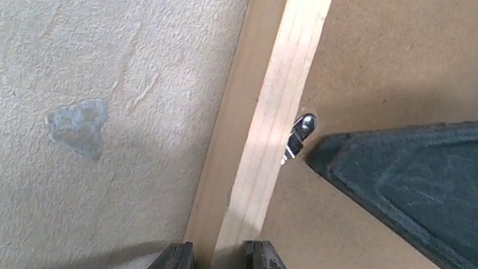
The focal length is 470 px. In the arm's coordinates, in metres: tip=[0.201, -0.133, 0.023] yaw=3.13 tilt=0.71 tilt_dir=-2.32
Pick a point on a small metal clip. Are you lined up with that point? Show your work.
Small metal clip: pixel (306, 129)
Going straight down, the gripper lands at: (222, 251)
Error right in the picture ≈ 0.035 m
Error up in the picture ≈ 0.033 m
Picture right, in the arm's axes = (cos(yaw), sin(yaw)) = (cos(3.13), sin(3.13)) = (-1.000, 0.012)
Picture up, in the arm's axes = (-sin(yaw), cos(yaw)) = (-0.012, -1.000)
Move = error right × picture right + error up × picture up = 0.035 × (-1.000, 0.012) + 0.033 × (-0.012, -1.000) = (-0.035, -0.033) m
New position = tip + move = (0.201, -0.133) + (-0.035, -0.033) = (0.166, -0.166) m
Distance to move = √((-0.035)² + (-0.033)²) = 0.048 m
Lined up (within 0.02 m)? 0.048 ≥ 0.02, so no
